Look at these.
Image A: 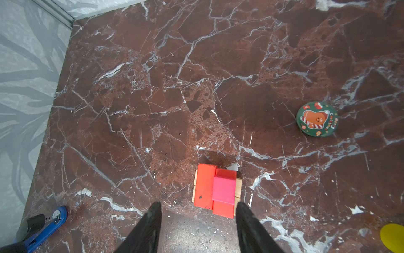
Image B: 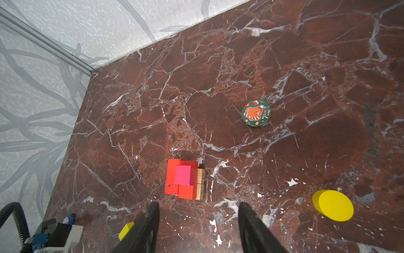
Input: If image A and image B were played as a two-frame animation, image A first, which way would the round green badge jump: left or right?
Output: left
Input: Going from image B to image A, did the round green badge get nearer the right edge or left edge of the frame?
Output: right edge
